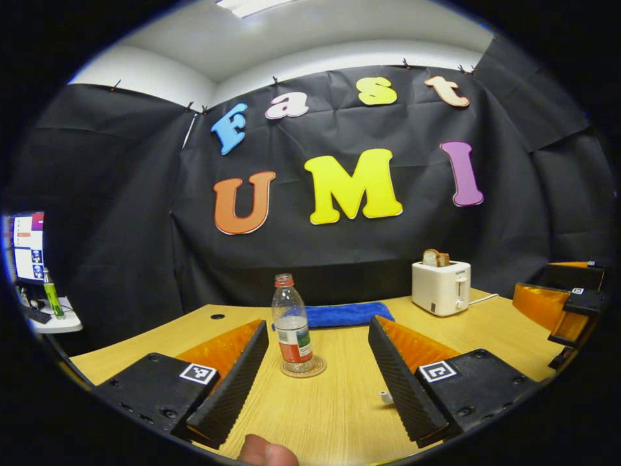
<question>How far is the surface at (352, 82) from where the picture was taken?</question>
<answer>Around 809 mm.</answer>
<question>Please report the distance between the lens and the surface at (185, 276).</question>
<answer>Around 795 mm.</answer>
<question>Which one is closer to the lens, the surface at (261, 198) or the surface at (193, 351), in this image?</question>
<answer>The surface at (193, 351).</answer>
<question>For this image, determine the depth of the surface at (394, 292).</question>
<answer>Around 691 mm.</answer>
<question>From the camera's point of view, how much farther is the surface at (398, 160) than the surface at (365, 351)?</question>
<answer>Around 373 mm.</answer>
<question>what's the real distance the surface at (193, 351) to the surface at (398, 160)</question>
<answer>Around 861 mm.</answer>
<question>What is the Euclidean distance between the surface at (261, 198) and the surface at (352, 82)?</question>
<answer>Around 860 mm.</answer>
